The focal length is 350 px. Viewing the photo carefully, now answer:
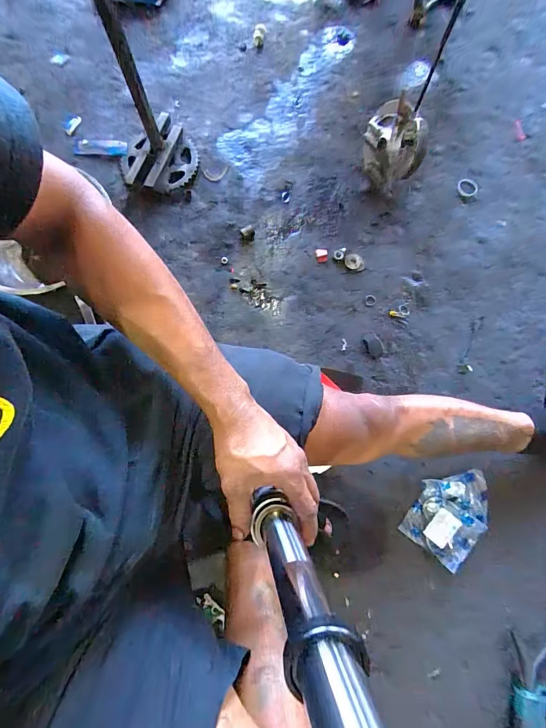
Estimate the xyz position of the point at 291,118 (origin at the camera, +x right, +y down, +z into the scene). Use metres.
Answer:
(0.046, -0.592, 0.841)

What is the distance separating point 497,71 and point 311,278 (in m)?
0.735

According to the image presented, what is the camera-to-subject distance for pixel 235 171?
803 mm

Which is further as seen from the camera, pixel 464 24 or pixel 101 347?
pixel 464 24

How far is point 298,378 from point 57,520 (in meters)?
0.298

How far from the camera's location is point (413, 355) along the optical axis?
71.3cm

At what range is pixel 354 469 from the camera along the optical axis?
0.671 meters

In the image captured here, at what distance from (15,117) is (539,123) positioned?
43.19 inches

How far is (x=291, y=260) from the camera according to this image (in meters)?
0.758

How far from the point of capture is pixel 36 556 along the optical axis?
247mm

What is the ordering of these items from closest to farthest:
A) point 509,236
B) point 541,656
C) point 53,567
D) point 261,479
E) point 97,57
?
1. point 53,567
2. point 261,479
3. point 541,656
4. point 509,236
5. point 97,57

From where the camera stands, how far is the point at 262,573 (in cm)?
44.6

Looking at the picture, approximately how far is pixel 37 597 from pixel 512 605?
0.721 metres

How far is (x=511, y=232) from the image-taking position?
2.503ft

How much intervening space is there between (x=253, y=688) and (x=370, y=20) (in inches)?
53.88

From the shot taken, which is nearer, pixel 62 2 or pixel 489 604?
pixel 489 604

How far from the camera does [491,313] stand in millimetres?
728

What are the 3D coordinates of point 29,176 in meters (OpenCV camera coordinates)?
(-0.152, -0.117, 0.218)

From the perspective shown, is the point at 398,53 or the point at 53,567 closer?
the point at 53,567

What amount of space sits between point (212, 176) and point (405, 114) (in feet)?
1.365

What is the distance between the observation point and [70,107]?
2.776ft

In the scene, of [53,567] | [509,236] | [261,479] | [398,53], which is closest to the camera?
[53,567]

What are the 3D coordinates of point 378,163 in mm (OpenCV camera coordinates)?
(229, -435, 759)
